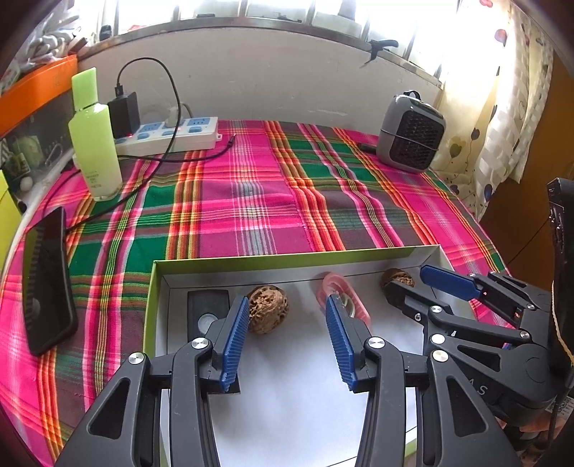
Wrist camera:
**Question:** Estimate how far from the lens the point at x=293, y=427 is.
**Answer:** approx. 10.2 centimeters

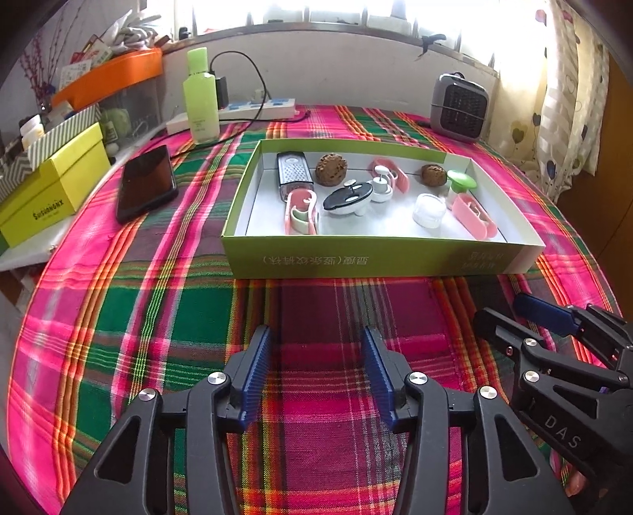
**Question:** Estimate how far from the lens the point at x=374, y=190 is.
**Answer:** approx. 19.4 centimeters

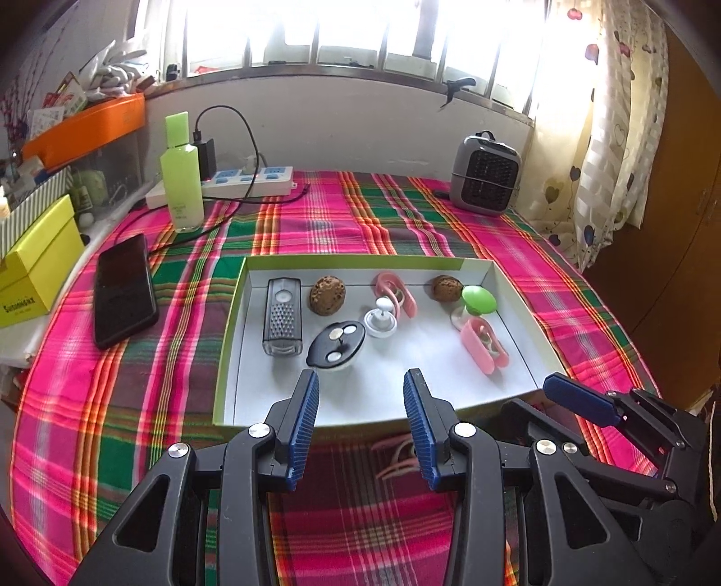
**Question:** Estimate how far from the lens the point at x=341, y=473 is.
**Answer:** approx. 14.2 centimeters

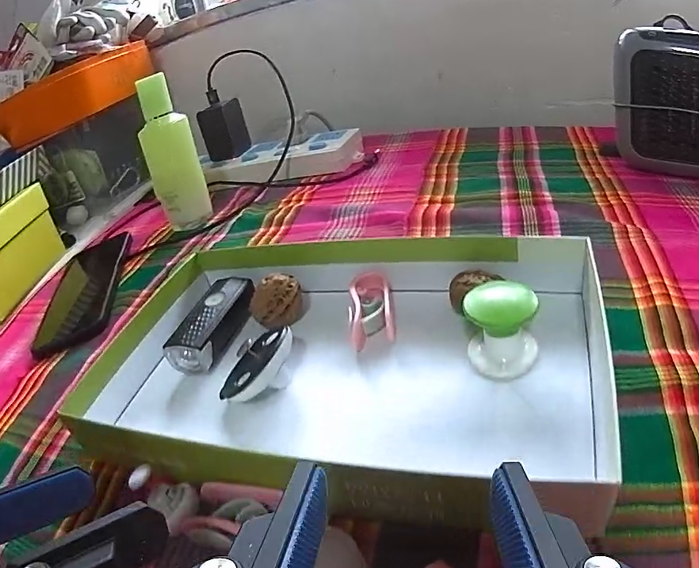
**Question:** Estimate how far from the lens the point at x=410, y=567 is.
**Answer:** approx. 14.4 centimeters

